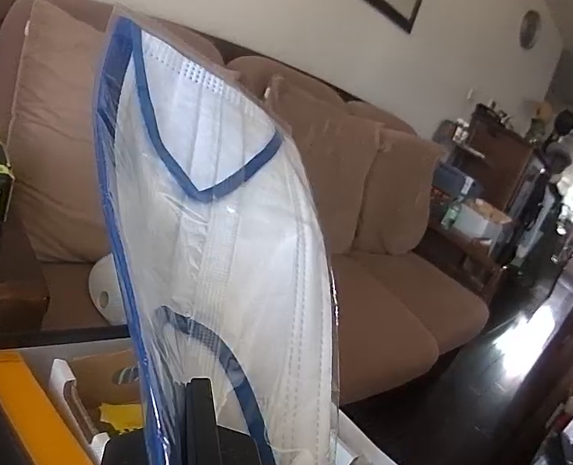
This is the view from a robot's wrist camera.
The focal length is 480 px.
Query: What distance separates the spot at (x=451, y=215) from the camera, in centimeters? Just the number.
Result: 235.8
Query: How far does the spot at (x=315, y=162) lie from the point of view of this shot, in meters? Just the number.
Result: 1.458
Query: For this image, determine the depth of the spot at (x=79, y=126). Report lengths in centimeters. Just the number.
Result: 85.2
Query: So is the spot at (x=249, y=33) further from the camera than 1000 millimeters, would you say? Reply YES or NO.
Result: YES
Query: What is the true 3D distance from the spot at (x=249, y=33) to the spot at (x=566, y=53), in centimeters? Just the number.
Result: 375.7
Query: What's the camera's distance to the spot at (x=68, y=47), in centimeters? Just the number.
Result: 84.1
